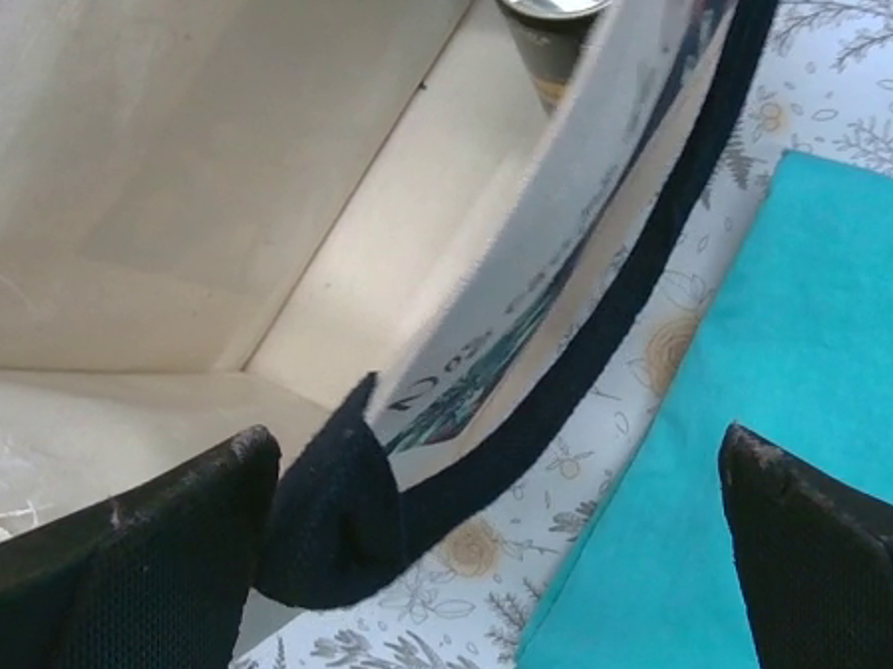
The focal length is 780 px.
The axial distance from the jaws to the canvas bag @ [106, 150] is 13.1 centimetres.
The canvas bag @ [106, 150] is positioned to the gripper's left.
